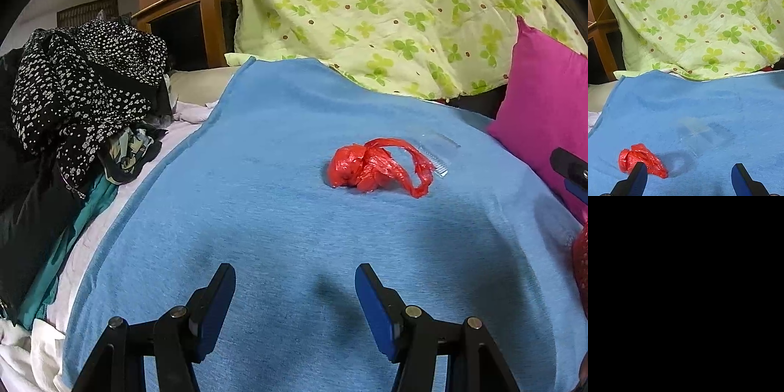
closer to camera: the spot at 779,44 or the spot at 589,163? Answer in JSON.
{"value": "spot at 589,163"}
the spot at 670,110 vs the spot at 606,112, which is further away
Answer in JSON.
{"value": "spot at 606,112"}
I'd like to know the distance between the spot at 589,163 and the spot at 606,112. (in centimetres) Answer in JSON.
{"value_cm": 28.0}
closer one? the spot at 639,105 / the spot at 592,58
Answer in JSON.
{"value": "spot at 639,105"}
From this vantage point, how far off is the spot at 726,83? (in centimetres) Answer in JSON.
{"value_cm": 58.4}
